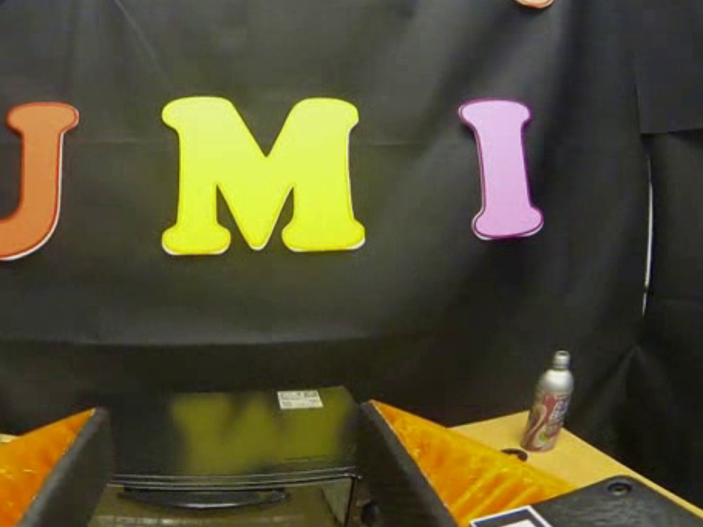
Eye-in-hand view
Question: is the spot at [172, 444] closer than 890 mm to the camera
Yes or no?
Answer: yes

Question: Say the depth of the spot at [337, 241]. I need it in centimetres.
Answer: Somewhere near 80.0 cm.

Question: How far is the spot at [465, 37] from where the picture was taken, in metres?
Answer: 0.839 m from the camera.

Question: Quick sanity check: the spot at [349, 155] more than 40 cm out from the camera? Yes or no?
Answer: yes

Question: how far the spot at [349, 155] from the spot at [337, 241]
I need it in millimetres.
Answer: They're about 166 mm apart.

